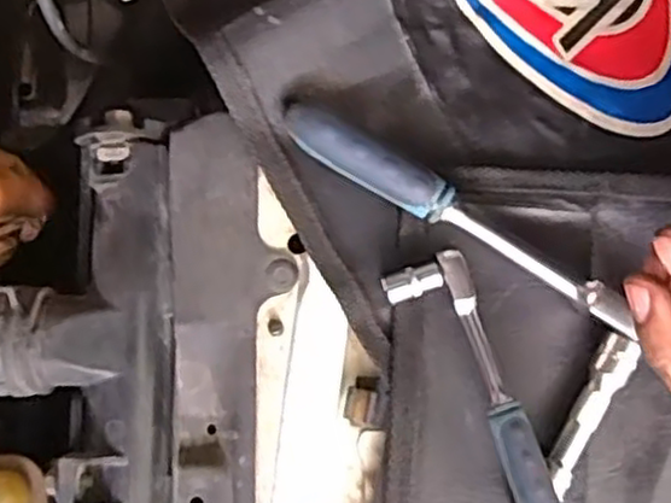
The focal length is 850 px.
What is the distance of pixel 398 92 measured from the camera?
1.290ft

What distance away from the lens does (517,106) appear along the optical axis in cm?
39.8

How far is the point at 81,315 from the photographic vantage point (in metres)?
0.366

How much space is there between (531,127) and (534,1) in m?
0.061

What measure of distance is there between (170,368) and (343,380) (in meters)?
0.078

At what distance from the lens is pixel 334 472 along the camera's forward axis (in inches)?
15.19

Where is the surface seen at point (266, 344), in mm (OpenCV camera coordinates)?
(-31, 42, 382)

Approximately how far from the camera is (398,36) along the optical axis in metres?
0.388

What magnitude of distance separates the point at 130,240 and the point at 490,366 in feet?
0.548

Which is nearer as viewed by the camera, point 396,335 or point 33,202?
point 396,335

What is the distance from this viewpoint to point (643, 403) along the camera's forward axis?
38.4 cm

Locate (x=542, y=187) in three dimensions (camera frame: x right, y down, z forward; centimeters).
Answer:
(9.5, -2.9, 38.8)

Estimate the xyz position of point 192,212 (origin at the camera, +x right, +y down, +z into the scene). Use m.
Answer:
(-0.064, -0.017, 0.380)

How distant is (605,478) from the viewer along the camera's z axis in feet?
1.245

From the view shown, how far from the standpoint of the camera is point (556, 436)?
1.221 ft

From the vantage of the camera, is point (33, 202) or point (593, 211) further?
point (33, 202)

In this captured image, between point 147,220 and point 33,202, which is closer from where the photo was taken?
point 147,220

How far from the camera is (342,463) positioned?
15.26 inches

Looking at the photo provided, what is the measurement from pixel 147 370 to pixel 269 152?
11.1cm

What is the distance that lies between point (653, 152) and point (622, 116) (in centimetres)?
2.2
